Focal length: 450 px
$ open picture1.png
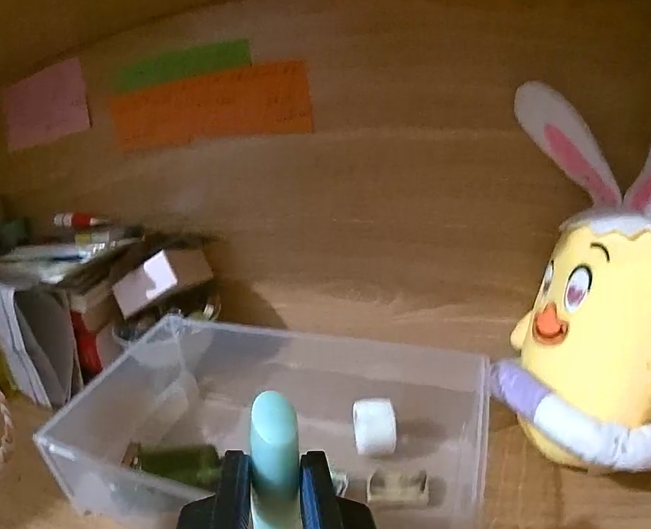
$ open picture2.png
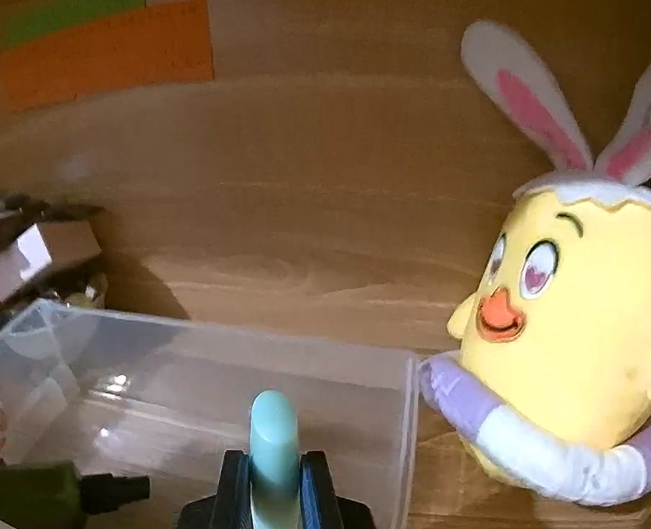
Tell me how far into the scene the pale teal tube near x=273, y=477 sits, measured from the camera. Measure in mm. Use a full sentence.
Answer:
The pale teal tube near x=273, y=477 has a depth from the camera of 102 mm.
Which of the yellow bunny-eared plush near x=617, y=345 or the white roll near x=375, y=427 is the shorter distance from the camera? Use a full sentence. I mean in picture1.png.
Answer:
Of the yellow bunny-eared plush near x=617, y=345 and the white roll near x=375, y=427, the one in front from the camera's view is the yellow bunny-eared plush.
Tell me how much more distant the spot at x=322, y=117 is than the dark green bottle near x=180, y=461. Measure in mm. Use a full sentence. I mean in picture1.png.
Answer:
The offset in depth of the spot at x=322, y=117 relative to the dark green bottle near x=180, y=461 is 127 mm.
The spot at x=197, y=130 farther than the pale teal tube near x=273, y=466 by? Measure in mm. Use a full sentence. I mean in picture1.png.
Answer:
The spot at x=197, y=130 is more remote from the camera than the pale teal tube near x=273, y=466 by 298 mm.
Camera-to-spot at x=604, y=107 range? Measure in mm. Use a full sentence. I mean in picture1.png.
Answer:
Looking through the camera, the spot at x=604, y=107 is about 297 mm away.
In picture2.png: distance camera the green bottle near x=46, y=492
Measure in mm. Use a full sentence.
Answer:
Along the camera's viewing axis, the green bottle near x=46, y=492 is 164 mm out.
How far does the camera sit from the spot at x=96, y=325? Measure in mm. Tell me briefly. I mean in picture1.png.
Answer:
The spot at x=96, y=325 sits 392 mm from the camera.
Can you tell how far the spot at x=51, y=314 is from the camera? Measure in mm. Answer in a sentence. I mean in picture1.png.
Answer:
The distance between the camera and the spot at x=51, y=314 comes out to 357 mm.
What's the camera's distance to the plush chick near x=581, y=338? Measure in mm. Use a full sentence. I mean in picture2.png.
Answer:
The plush chick near x=581, y=338 appears at a camera distance of 176 mm.
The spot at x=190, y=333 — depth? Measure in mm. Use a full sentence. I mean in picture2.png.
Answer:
The spot at x=190, y=333 has a depth from the camera of 250 mm.
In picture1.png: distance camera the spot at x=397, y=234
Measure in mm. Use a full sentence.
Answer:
The camera is separated from the spot at x=397, y=234 by 391 mm.
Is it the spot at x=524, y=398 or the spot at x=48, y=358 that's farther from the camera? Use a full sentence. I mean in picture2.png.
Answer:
Checking the spot at x=524, y=398 against the spot at x=48, y=358, the farther from the camera turns out to be the spot at x=48, y=358.
